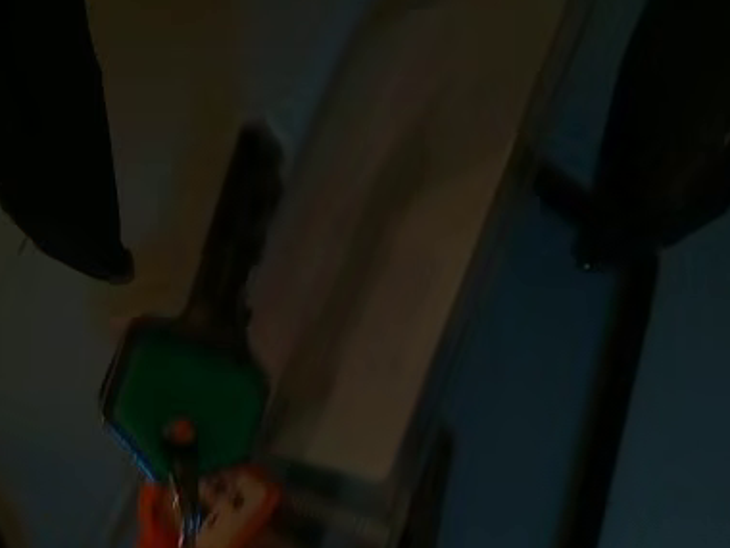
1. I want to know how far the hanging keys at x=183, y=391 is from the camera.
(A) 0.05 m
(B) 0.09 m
(B) 0.09 m
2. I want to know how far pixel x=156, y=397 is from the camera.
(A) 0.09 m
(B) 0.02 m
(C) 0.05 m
(A) 0.09 m
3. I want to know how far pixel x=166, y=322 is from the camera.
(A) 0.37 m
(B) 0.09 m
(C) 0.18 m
(B) 0.09 m
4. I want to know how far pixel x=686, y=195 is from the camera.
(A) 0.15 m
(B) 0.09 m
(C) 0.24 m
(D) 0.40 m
(B) 0.09 m
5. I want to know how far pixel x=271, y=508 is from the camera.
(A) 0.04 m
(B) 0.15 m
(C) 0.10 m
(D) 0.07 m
(C) 0.10 m
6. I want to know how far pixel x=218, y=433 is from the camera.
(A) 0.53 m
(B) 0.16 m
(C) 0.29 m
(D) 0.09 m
(D) 0.09 m
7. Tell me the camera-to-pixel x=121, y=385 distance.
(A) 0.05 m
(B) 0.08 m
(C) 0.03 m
(B) 0.08 m
